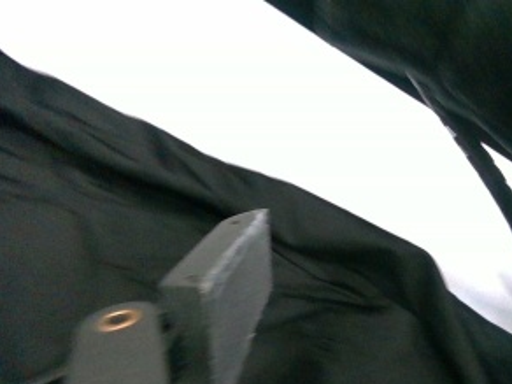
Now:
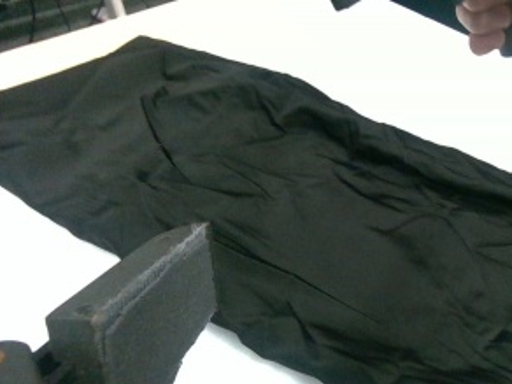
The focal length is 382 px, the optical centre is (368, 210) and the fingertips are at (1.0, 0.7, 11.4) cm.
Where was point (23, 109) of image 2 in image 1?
out of view
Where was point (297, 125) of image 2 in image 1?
out of view
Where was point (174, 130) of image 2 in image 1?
out of view
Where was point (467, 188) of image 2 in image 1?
[127, 172]
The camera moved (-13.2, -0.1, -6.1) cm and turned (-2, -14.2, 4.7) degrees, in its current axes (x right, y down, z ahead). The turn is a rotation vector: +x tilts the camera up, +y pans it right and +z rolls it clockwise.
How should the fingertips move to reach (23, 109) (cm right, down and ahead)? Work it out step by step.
Match in image 1: out of view, so can't triangulate
Depth by eye ≈ 23.3 cm
Right of the camera ≈ -21.3 cm
Down from the camera ≈ -6.2 cm
Offset = (right, down, depth) - fingertips = (-21.3, -6.2, 23.3) - (1.0, 0.7, 11.4) = (-22.3, -6.9, 11.9) cm
Would the fingertips close on that exact spot? no
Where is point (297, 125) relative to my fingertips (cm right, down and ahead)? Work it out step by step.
Match in image 1: out of view, so can't triangulate
Depth by eye ≈ 26.2 cm
Right of the camera = (x - centre x) * depth / focal length = (297 - 368) * 26.2 / 382 = -4.9 cm
Down from the camera = (y - centre y) * depth / focal length = (125 - 210) * 26.2 / 382 = -5.8 cm
Offset = (right, down, depth) - fingertips = (-4.9, -5.8, 26.2) - (1.0, 0.7, 11.4) = (-5.9, -6.5, 14.8) cm
Would the fingertips close on that exact spot? no
